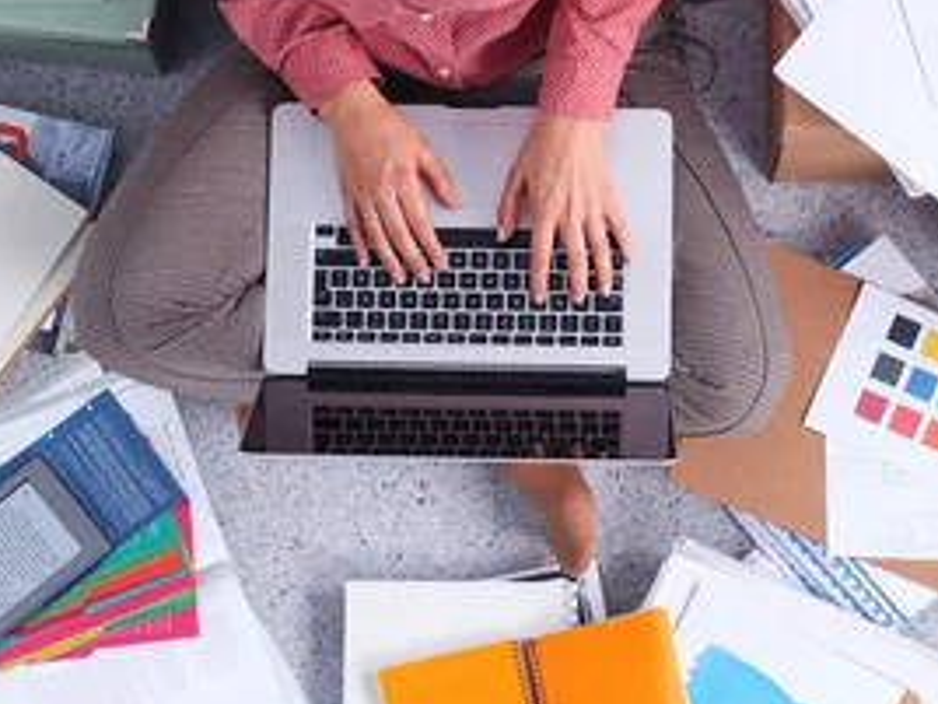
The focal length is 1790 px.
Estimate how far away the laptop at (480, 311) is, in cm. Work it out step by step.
Opposite edges: (265, 284), (672, 284)
Actual size: about 32.2 cm
Size in pixels = 672 - 265 = 407 px
Distance = focal length * actual size / size in pixels = 1790 * 32.2 / 407 = 141.6 cm
